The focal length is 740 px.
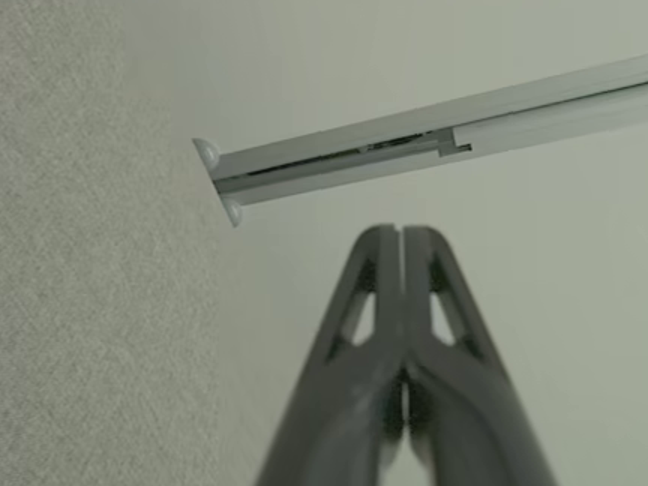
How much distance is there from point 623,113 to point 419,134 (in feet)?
0.697

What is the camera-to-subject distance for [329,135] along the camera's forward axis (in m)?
0.770

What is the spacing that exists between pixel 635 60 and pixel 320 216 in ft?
1.220

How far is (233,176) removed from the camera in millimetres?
812

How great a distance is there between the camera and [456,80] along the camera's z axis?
71.8 centimetres

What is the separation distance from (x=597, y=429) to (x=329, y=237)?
46.2 centimetres

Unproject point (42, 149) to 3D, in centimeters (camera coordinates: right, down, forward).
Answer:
(-9.9, -3.4, 27.3)

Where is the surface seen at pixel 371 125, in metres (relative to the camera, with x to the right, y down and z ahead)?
(0.050, -0.122, 0.758)

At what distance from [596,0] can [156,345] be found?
0.541m

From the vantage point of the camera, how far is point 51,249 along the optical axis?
0.264 m

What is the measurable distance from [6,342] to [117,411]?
0.059 meters

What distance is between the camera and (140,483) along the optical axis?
0.282m

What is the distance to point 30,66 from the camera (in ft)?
0.914

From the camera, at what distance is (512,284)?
0.851 m

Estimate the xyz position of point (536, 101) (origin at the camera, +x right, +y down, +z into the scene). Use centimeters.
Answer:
(21.6, -14.4, 72.3)

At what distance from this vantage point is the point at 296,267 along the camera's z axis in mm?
872

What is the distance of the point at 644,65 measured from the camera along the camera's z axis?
2.253 ft
